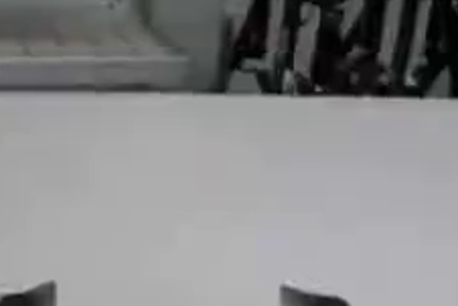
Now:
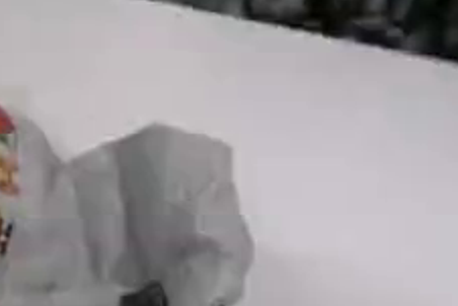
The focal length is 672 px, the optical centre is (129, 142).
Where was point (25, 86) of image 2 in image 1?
[22, 178]
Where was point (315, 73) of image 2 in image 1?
[287, 129]
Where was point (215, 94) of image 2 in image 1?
[189, 160]
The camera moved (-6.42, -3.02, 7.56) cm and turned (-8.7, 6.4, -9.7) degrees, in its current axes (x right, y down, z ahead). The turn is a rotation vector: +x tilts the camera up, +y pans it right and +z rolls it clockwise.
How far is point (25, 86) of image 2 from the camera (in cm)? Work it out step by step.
Same point in image 1: (22, 178)
Lens distortion: small
Without the rotation = (22, 178) rotated by (8.7, -6.4, 9.7) degrees = (-53, 50)
Disparity in x = -53 - 25 = -78 px
Pixels from centre = -53 - 129 = -182 px
Depth = (focal length * move right - pixels from centre * move ahead) / disparity = (672 * (-6.42) - (-182) * 7.56) / (-78) = (-4314.24 - (-1375.92)) / (-78) = -2938.32 / (-78) = 37.7 cm
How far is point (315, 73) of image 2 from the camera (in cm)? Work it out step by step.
Same point in image 1: (287, 129)
Lens distortion: small
Without the rotation = (287, 129) rotated by (8.7, -6.4, 9.7) degrees = (220, 48)
Disparity in x = 220 - 315 = -95 px
Pixels from centre = 220 - 129 = 91 px
Depth = (focal length * move right - pixels from centre * move ahead) / disparity = (672 * (-6.42) - 91 * 7.56) / (-95) = (-4314.24 - 687.96) / (-95) = -5002.2 / (-95) = 52.7 cm
